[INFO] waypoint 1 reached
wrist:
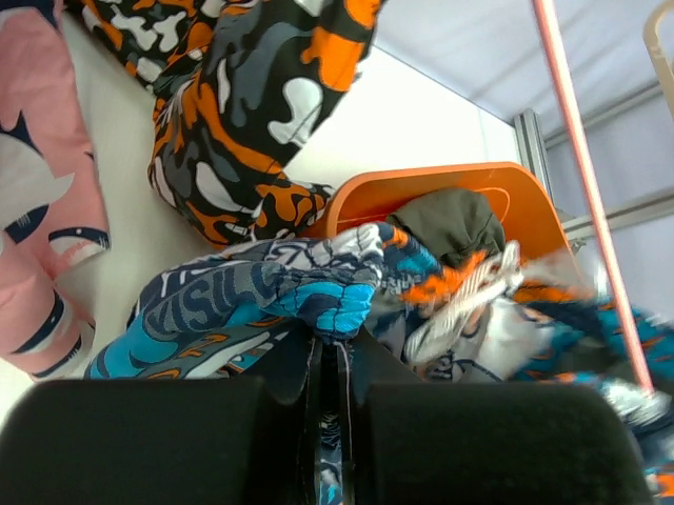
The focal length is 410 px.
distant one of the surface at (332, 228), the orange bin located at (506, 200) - The orange bin located at (506, 200).
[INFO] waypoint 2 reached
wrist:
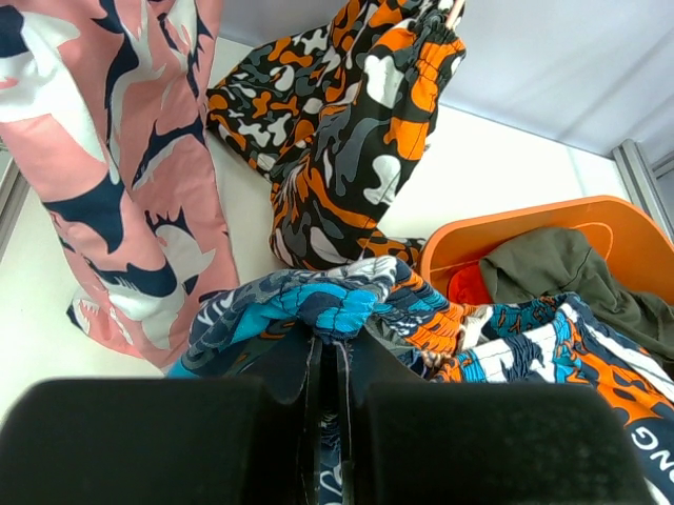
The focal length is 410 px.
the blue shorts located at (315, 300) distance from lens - 10.7 centimeters.
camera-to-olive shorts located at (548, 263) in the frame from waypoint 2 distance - 46.2 centimeters.
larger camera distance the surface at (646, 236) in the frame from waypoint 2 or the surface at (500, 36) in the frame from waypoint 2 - The surface at (500, 36) in the frame from waypoint 2.
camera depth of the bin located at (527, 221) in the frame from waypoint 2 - 46.1 centimeters.
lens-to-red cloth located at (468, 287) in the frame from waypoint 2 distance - 50.0 centimeters.
